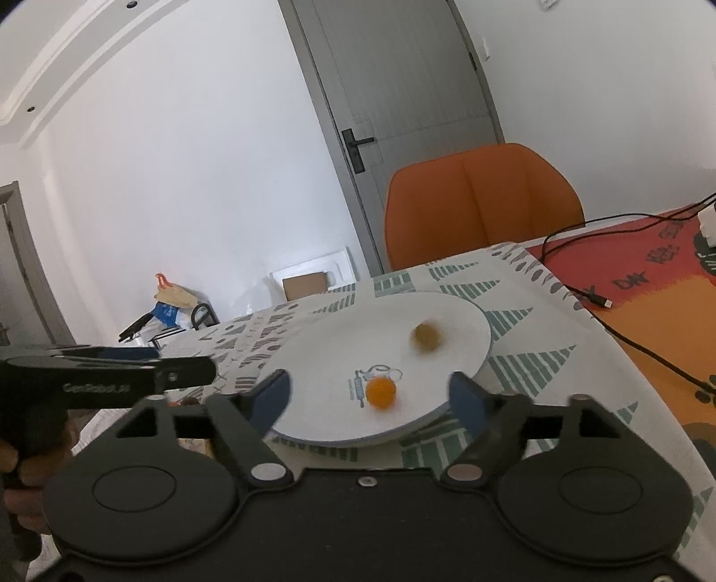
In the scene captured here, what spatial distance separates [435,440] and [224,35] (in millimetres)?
2122

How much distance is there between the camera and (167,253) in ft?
6.01

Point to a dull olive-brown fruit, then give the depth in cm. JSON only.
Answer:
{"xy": [425, 336], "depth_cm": 30.1}

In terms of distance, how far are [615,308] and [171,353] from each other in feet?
2.24

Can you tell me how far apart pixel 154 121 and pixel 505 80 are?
6.427 ft

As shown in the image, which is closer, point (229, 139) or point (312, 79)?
point (312, 79)

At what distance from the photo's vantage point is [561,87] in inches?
32.36

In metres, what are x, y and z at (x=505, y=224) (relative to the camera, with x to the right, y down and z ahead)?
(0.328, -0.172, 0.739)

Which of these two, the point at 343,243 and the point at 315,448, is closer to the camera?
the point at 315,448

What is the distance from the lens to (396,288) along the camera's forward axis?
480mm

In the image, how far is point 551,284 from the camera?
31.6 cm

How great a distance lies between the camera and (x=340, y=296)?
52.2 centimetres

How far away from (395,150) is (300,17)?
37.48 inches

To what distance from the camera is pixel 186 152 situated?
1.60 meters

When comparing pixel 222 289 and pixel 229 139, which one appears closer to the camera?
pixel 229 139

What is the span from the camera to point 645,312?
0.790 feet

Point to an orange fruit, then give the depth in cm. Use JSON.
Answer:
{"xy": [381, 393], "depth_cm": 25.0}

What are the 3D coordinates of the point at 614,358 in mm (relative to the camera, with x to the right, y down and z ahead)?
(183, 46, 196)

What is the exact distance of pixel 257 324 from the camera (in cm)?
53.2
